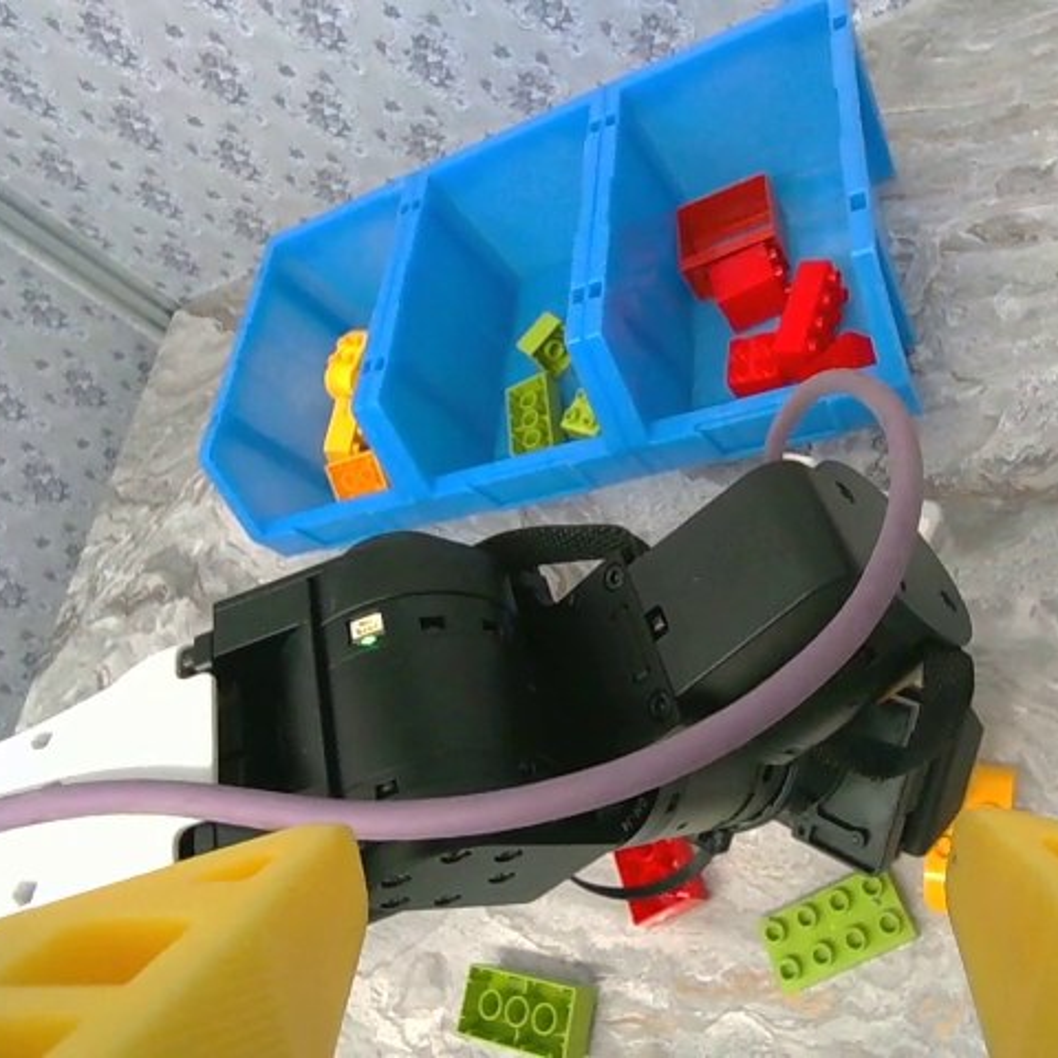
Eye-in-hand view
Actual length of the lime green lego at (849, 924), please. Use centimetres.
6.2 centimeters

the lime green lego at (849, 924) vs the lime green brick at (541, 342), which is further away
The lime green brick

